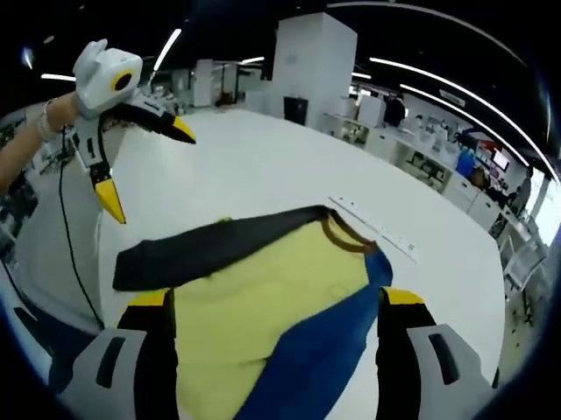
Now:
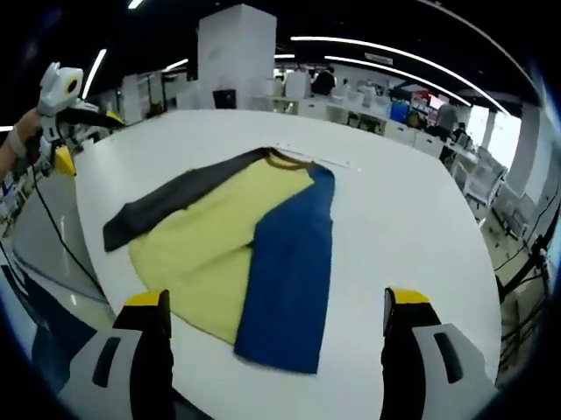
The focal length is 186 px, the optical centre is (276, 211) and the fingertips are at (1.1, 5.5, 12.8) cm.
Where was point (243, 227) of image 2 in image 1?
[265, 332]
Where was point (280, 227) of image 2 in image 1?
[306, 347]
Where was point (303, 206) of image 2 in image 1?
[343, 323]
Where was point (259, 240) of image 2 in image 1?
[276, 356]
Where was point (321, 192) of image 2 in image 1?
[370, 300]
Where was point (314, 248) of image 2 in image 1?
[331, 378]
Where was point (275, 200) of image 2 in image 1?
[315, 302]
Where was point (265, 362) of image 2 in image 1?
out of view
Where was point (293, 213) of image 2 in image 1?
[326, 333]
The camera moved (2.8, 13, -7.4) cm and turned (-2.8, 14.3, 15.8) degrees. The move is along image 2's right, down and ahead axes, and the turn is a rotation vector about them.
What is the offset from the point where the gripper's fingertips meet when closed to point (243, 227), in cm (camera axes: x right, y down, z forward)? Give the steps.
In image 1: (265, 332)
Lens distortion: too large to triangulate
Depth by eye ≈ 28.6 cm
Right of the camera ≈ -5.2 cm
Down from the camera ≈ 2.6 cm
Offset = (right, down, depth) - fingertips = (-5.2, 2.6, 28.6) - (1.1, 5.5, 12.8) = (-6.3, -2.9, 15.8) cm
Between the fingers? no
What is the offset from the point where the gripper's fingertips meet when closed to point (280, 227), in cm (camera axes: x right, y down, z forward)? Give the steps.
In image 1: (306, 347)
Lens distortion: too large to triangulate
Depth by eye ≈ 27.5 cm
Right of the camera ≈ 0.5 cm
Down from the camera ≈ 2.5 cm
Offset = (right, down, depth) - fingertips = (0.5, 2.5, 27.5) - (1.1, 5.5, 12.8) = (-0.6, -3.0, 14.7) cm
Between the fingers? no
